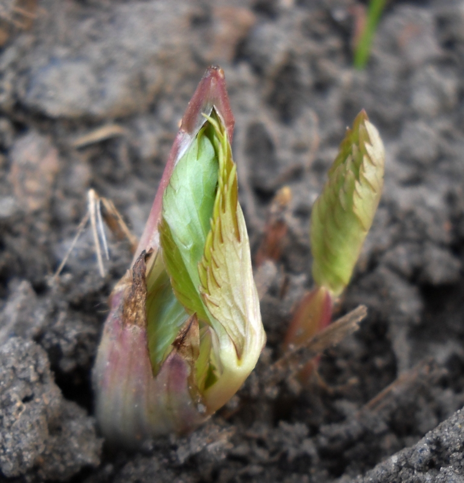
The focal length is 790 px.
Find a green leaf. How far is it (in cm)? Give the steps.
Pixel: (229, 257)
Edge pixels: (215, 121), (238, 358)
Size in pixels = sqrt((238 - 215)**2 + (358 - 121)**2) = 238 px
Real size ~ 3.2 cm
Depth = focal length * real size / size in pixels = 790 * 3.2 / 238 = 10.6 cm
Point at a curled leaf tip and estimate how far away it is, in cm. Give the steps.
Pixel: (347, 205)
Edge pixels: (327, 287), (365, 111)
Size in pixels = sqrt((365 - 327)**2 + (287 - 111)**2) = 180 px
Real size ~ 2.7 cm
Depth = focal length * real size / size in pixels = 790 * 2.7 / 180 = 11.8 cm
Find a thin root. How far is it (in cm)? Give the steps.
Pixel: (314, 346)
Edge pixels: (264, 381), (366, 310)
Size in pixels = sqrt((366 - 264)**2 + (381 - 310)**2) = 124 px
Real size ~ 2.1 cm
Depth = focal length * real size / size in pixels = 790 * 2.1 / 124 = 13.4 cm
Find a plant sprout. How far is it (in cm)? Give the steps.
Pixel: (183, 291)
Edge pixels: (153, 436), (223, 73)
Size in pixels = sqrt((223 - 153)**2 + (436 - 73)**2) = 370 px
Real size ~ 5.1 cm
Depth = focal length * real size / size in pixels = 790 * 5.1 / 370 = 10.9 cm
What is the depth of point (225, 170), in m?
0.10
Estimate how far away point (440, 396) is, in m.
0.14
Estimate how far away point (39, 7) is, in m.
0.17
